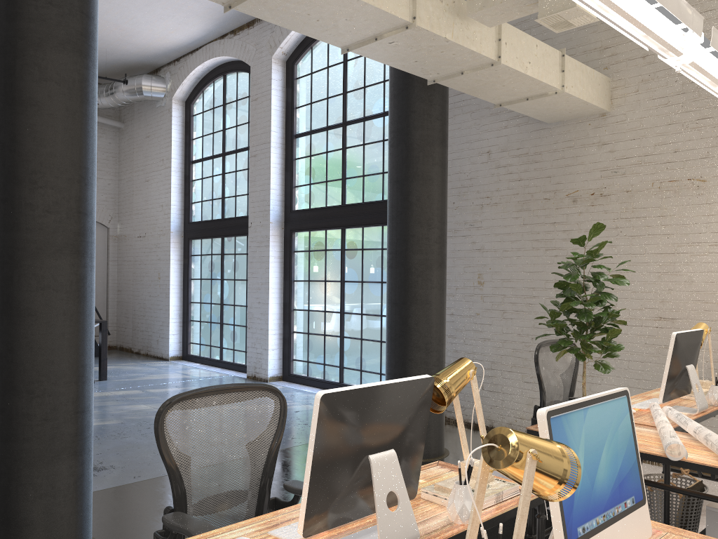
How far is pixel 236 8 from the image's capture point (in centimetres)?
344

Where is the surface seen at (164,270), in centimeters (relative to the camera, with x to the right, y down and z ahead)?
(-356, -16, 1138)

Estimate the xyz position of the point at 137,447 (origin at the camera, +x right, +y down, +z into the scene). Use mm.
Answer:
(-1973, 1494, 5526)

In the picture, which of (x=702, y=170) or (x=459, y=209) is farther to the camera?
(x=459, y=209)

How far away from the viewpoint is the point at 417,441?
77.7 inches

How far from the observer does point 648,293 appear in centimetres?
520

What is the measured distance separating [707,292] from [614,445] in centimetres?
380

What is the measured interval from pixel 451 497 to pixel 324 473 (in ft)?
1.77

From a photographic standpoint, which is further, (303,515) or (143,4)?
(143,4)

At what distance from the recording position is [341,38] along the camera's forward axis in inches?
152

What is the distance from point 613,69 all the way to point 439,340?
2.81 meters

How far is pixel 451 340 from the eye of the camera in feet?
21.9

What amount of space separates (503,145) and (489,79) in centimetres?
170

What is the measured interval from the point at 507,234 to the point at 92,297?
409 cm

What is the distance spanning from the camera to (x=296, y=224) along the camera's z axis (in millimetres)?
9028

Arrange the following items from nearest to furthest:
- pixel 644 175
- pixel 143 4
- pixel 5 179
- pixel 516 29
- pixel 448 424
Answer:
pixel 5 179, pixel 516 29, pixel 644 175, pixel 448 424, pixel 143 4

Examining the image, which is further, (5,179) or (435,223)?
(435,223)

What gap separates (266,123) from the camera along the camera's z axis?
30.0 feet

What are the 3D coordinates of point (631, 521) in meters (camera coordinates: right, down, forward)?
(0.74, 0.66, 1.69)

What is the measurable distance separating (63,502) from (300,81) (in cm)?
717

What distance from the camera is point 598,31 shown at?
5.53 metres

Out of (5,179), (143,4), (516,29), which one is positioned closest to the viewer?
(5,179)

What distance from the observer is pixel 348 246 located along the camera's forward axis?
8.31 meters
